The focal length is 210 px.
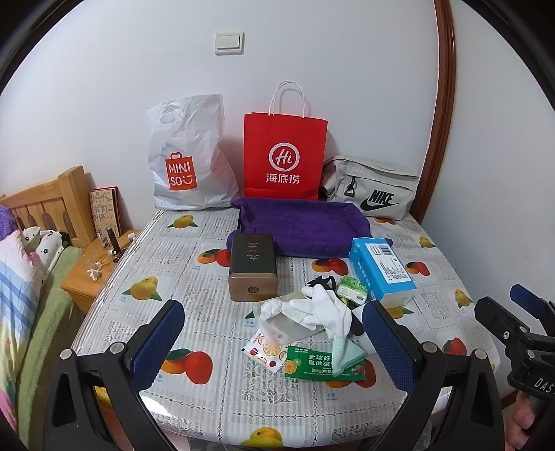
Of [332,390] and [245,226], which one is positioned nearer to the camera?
[332,390]

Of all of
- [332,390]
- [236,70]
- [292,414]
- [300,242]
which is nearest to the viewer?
[292,414]

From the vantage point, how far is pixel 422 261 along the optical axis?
483mm

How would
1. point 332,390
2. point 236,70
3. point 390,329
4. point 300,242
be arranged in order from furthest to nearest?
point 236,70 > point 300,242 > point 332,390 > point 390,329

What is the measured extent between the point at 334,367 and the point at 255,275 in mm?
185

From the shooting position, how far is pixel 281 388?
0.243m

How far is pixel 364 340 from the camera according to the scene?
30.6 cm

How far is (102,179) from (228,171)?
0.604m

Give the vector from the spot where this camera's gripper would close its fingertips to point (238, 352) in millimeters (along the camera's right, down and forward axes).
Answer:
(-53, 131, 153)

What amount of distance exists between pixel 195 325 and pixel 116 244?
1.921 feet

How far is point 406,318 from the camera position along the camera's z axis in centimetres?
33.9

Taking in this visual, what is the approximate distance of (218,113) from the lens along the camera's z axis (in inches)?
17.56

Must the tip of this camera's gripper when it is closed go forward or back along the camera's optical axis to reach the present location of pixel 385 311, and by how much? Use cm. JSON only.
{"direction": "back", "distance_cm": 3.9}

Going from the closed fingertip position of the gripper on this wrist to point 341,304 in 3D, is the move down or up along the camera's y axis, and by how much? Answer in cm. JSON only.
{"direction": "down", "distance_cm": 5.6}

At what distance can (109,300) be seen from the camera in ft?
1.021

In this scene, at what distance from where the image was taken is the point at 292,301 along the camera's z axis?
31.5 cm

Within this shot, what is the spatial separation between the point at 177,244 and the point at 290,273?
10.71 inches

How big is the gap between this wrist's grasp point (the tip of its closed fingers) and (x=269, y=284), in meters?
0.216

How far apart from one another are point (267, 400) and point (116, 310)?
0.302 metres

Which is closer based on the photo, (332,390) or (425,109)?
(332,390)

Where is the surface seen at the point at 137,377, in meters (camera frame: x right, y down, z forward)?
(-0.050, 0.050, 0.054)

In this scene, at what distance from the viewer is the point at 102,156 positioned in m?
0.601

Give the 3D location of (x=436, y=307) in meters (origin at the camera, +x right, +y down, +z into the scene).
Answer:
(0.360, 0.148, 0.355)

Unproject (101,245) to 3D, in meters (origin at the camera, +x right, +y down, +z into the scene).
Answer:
(-0.719, 0.017, 0.672)

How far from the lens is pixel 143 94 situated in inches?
19.61

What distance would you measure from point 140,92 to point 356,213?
2.705ft

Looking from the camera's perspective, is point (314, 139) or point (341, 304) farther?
point (314, 139)
